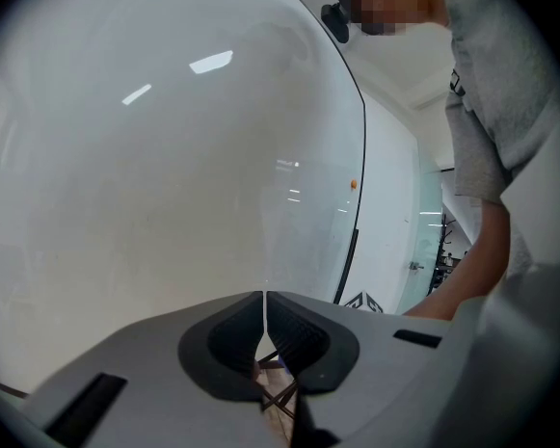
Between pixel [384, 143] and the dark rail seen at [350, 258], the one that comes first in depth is the dark rail seen at [350, 258].
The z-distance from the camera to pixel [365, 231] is one hundred two centimetres.
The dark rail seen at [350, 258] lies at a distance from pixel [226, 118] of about fifty-five centimetres.
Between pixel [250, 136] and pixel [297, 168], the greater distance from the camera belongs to pixel [297, 168].
